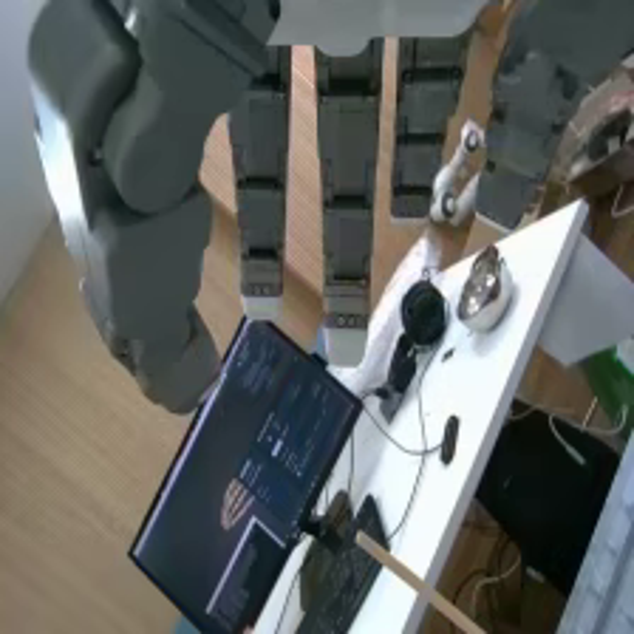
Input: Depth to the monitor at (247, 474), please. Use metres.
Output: 0.907 metres.
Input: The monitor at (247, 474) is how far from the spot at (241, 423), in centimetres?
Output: 9.0 centimetres.
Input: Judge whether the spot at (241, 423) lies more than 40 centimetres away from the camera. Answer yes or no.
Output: Yes.
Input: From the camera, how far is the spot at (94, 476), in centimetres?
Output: 241.1 centimetres.
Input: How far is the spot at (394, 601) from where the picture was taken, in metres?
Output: 0.588 metres.
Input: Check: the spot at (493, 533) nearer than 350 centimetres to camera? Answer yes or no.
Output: Yes.
